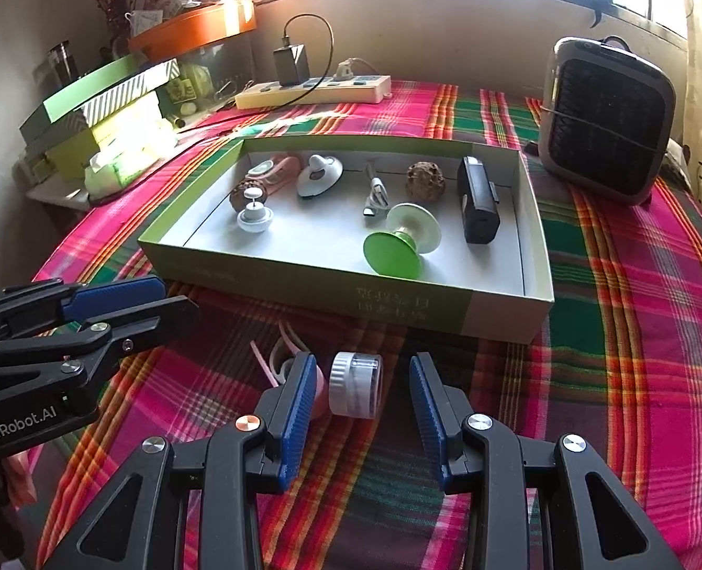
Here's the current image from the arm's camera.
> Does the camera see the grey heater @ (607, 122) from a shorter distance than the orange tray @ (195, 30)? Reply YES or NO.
YES
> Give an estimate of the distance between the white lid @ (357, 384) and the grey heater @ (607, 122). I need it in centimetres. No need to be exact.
26 centimetres
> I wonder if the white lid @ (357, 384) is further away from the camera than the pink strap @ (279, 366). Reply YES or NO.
NO
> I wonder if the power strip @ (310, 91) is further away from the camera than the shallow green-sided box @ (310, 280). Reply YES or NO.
YES
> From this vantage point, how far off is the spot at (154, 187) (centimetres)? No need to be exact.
31 centimetres
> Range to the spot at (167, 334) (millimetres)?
117 millimetres
